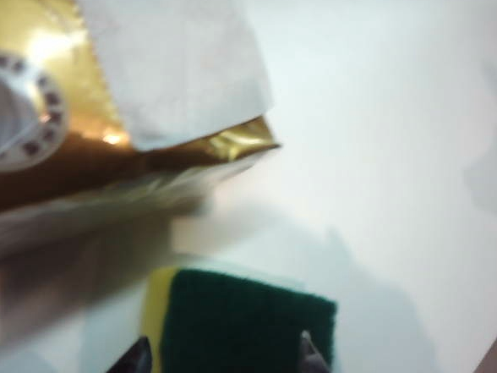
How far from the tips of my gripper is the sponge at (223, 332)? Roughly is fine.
about 3 cm

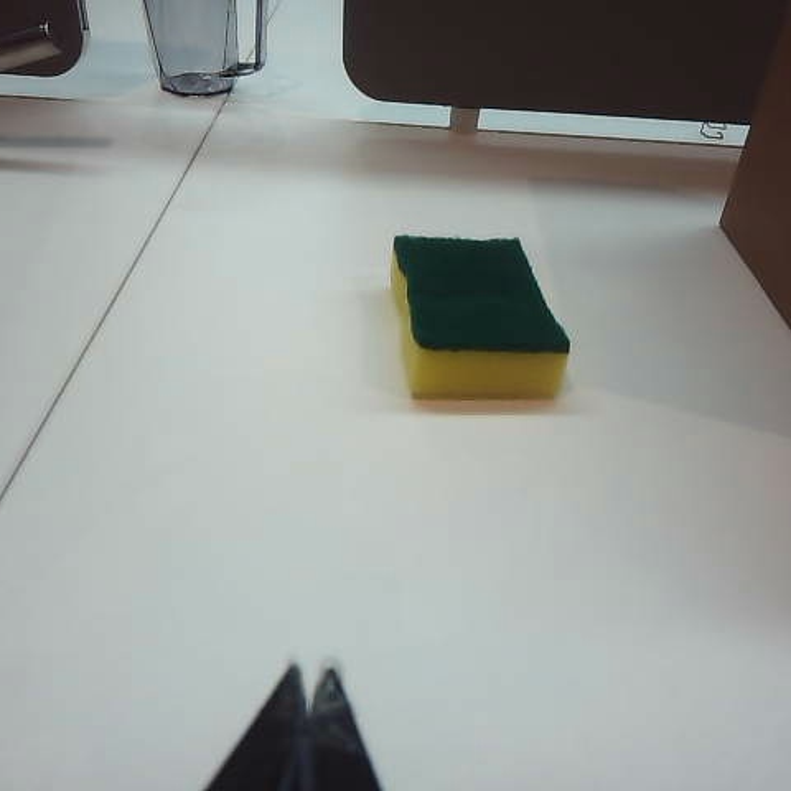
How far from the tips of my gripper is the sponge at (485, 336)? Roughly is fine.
about 25 cm

